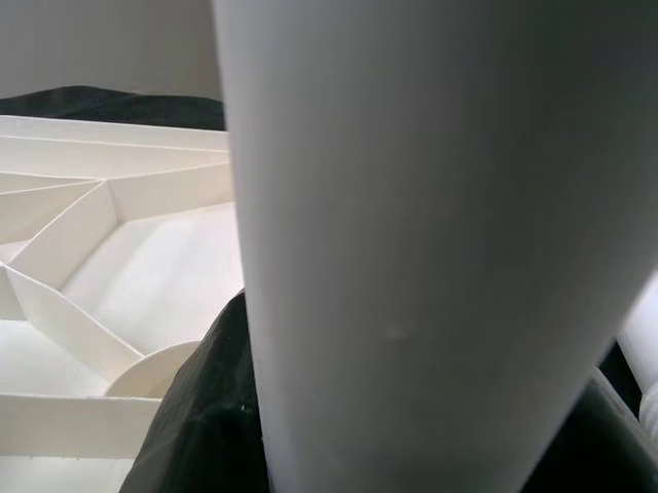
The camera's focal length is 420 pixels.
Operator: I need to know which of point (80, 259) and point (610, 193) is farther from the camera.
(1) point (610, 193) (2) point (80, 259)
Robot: 2
